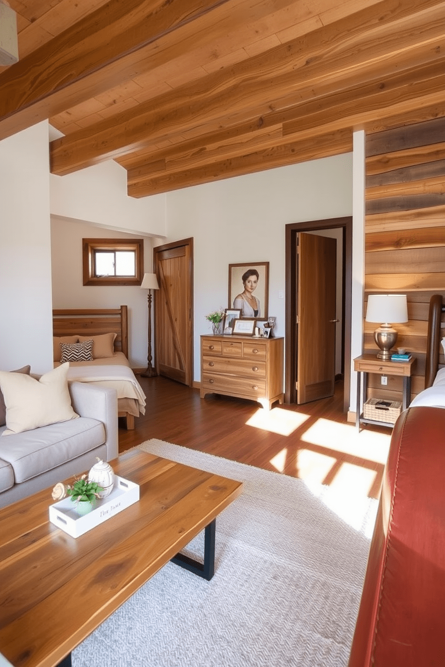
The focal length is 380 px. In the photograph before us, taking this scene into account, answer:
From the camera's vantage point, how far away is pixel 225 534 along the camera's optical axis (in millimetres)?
2027

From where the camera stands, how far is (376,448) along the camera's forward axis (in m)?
3.20

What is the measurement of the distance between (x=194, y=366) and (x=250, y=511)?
11.1 ft

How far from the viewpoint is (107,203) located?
482cm

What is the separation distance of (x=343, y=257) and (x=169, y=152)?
2950 millimetres

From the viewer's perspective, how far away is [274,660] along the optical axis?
4.36ft

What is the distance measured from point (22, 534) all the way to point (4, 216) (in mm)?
2966

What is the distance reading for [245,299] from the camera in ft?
16.4

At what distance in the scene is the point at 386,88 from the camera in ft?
10.0

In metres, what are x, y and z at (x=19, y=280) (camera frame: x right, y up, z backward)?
(-1.87, 0.49, -3.52)

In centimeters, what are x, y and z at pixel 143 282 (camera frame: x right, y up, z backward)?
(-124, 80, -596)

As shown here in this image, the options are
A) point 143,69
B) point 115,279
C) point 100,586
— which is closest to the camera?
point 100,586

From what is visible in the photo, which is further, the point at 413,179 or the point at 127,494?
the point at 413,179

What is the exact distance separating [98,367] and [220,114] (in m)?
2.75

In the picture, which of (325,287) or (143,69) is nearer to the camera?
(143,69)

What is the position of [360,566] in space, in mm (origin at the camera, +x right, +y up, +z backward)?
(648, -1094, -1790)

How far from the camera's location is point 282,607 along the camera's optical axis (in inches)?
61.4

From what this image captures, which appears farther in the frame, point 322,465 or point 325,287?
point 325,287

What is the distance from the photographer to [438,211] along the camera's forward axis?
3.32 m

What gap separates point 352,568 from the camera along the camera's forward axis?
69.9 inches

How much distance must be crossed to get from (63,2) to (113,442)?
9.07 ft

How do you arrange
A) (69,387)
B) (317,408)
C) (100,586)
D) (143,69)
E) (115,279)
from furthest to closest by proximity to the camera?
(115,279) > (317,408) > (69,387) > (143,69) > (100,586)

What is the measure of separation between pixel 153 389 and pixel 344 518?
12.1 ft
